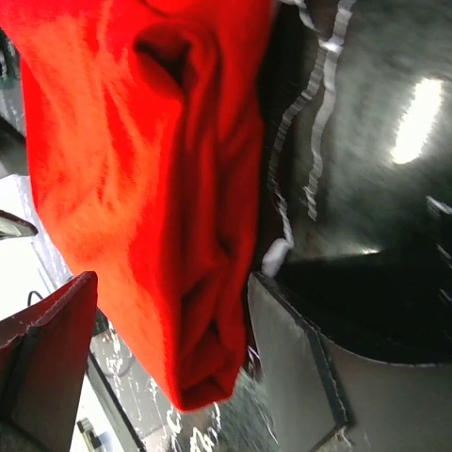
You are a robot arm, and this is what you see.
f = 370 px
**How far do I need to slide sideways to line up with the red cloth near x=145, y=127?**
left 8 millimeters

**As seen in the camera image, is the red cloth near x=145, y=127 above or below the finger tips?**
above

